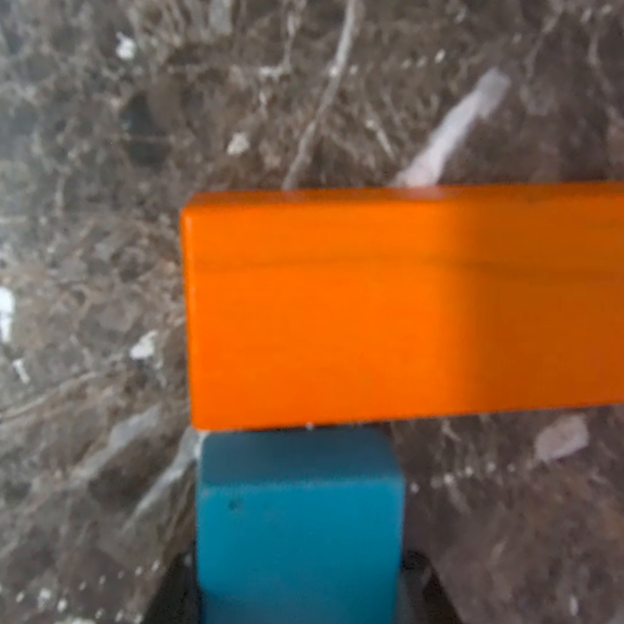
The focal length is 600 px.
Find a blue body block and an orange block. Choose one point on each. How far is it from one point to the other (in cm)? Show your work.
Blue body block: pixel (298, 496), depth ≈ 7.9 cm
Orange block: pixel (382, 304), depth ≈ 7.8 cm
Gap in the image plane ≈ 2.6 cm
Depth gap = 7.9 − 7.8 = 0.1 cm
Straight-line distance = √(gap in the image plane² + depth gap²) = √(2.6² + 0.1²) = 2.6 cm
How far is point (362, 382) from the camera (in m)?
0.080
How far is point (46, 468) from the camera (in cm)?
9.3
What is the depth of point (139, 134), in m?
0.084
